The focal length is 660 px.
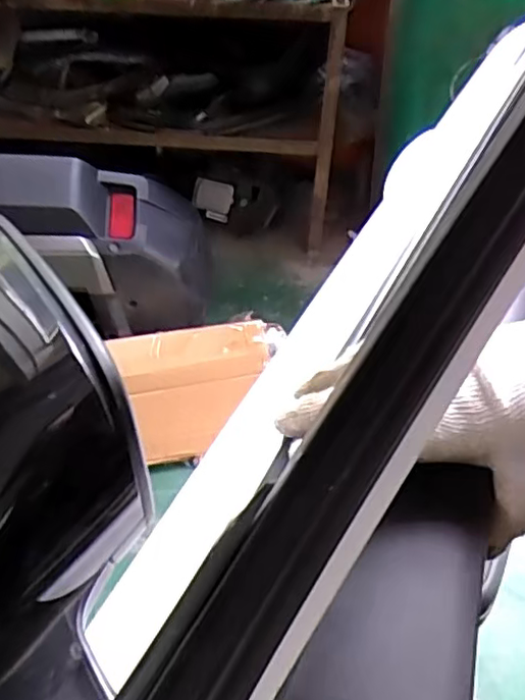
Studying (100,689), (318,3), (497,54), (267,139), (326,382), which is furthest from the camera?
(267,139)

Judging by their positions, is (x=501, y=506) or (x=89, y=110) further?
(x=89, y=110)

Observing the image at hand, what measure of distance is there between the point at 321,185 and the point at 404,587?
5.898ft

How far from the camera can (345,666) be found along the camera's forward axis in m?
0.30

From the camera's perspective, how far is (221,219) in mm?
2110

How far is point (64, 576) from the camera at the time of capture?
313 mm

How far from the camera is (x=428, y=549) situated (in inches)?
13.36

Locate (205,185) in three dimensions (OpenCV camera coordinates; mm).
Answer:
(-173, -499, 2022)

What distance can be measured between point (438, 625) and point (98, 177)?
1.48m

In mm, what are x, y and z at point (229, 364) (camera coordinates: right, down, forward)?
(-77, 35, 1561)

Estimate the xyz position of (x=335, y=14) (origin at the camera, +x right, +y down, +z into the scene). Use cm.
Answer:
(18.2, -82.6, 164.1)

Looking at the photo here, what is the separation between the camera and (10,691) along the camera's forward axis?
0.926ft

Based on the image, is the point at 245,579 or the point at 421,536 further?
the point at 421,536

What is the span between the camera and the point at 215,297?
188.4 centimetres

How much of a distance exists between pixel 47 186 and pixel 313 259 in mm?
817

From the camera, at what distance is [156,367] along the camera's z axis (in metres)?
1.54

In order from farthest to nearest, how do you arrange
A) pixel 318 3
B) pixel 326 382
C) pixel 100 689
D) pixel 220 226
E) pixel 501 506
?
pixel 220 226, pixel 318 3, pixel 326 382, pixel 501 506, pixel 100 689

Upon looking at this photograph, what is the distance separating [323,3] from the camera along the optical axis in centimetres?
159.7

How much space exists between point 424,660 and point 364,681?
0.101ft

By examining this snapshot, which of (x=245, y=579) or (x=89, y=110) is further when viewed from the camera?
(x=89, y=110)

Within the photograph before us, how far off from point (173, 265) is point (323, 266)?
574mm

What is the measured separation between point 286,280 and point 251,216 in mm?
290

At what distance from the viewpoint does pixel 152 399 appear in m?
1.52
